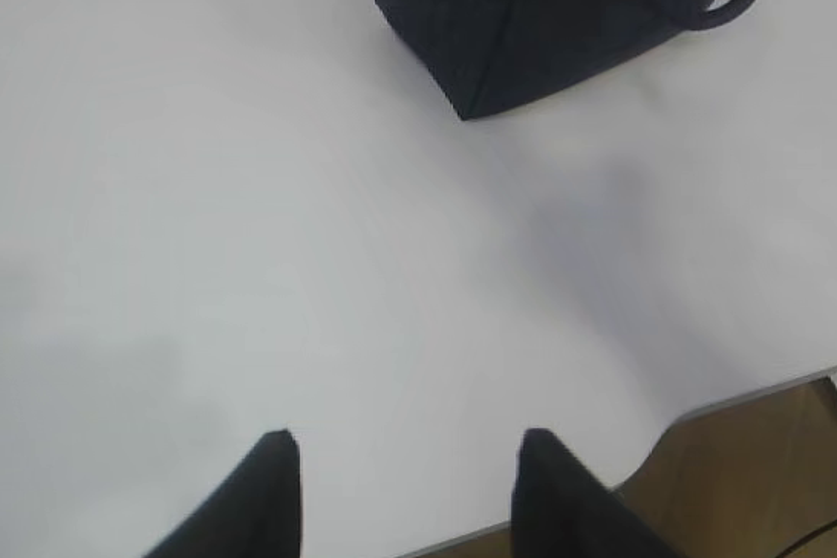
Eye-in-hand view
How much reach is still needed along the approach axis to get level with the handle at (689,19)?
About 34.3 centimetres
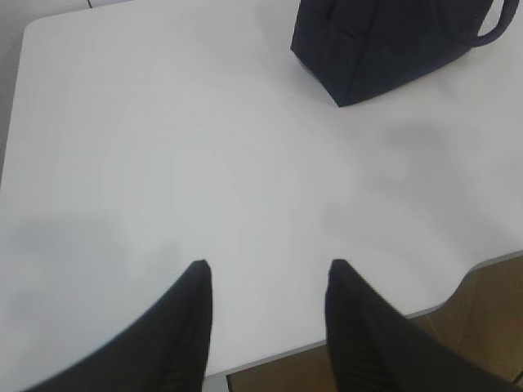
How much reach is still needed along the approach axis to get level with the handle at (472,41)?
About 32.6 centimetres
